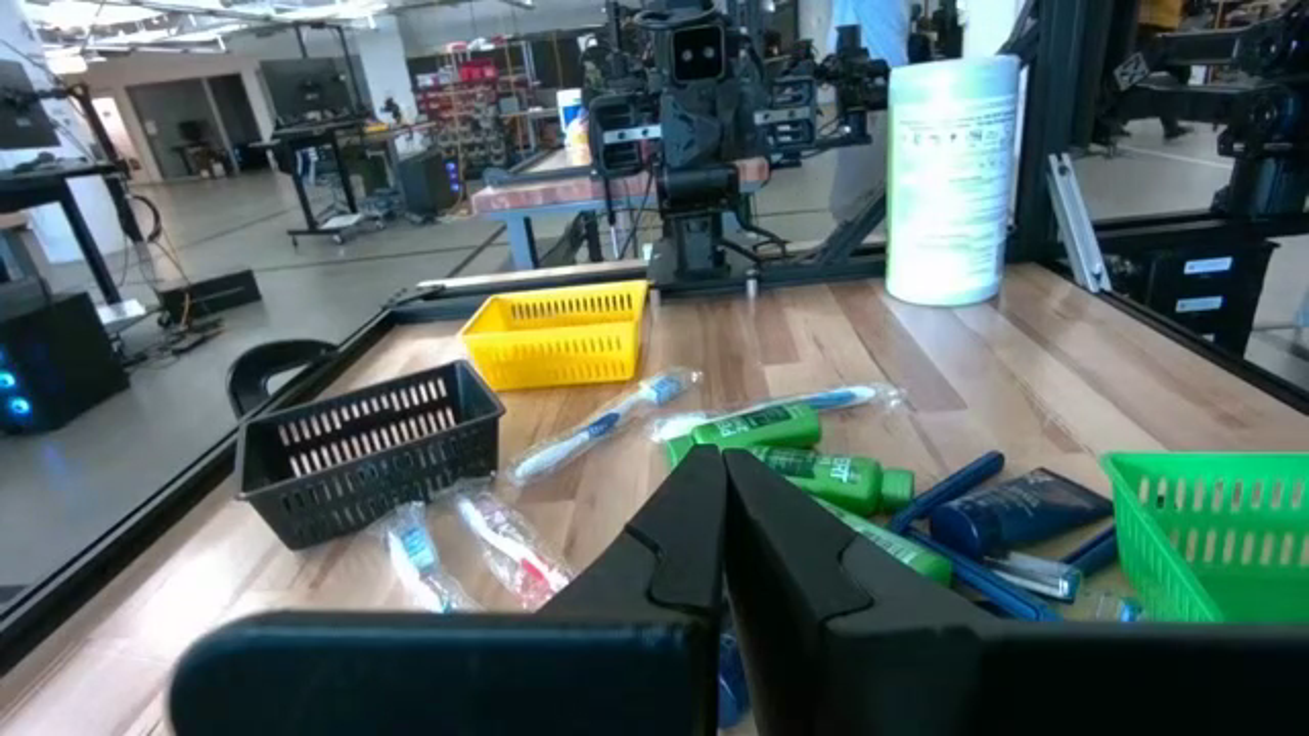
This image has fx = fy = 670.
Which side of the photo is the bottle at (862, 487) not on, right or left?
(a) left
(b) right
a

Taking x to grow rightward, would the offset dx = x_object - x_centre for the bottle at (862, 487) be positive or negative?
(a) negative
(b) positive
b

